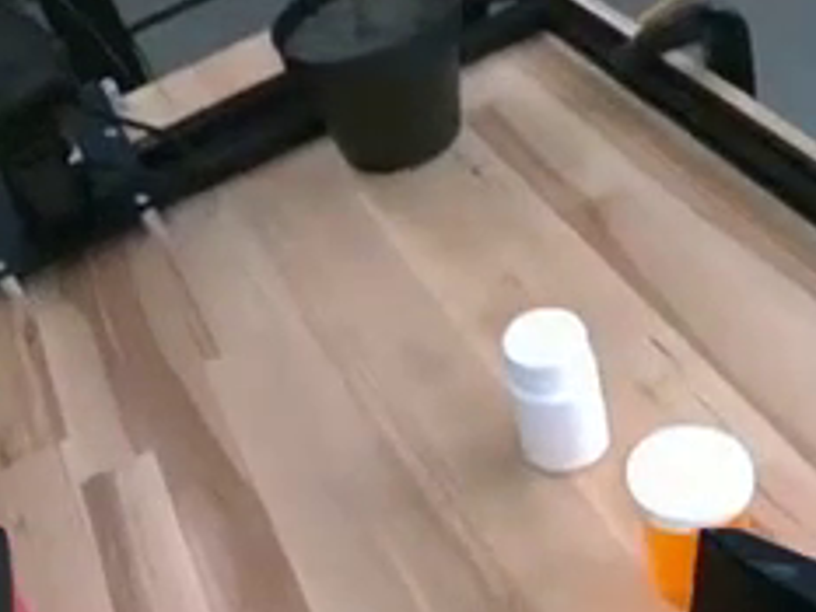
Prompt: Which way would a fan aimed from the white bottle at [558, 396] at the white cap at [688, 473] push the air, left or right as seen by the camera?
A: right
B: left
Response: A

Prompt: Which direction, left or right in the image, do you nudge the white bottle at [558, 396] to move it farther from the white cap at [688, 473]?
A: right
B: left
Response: B

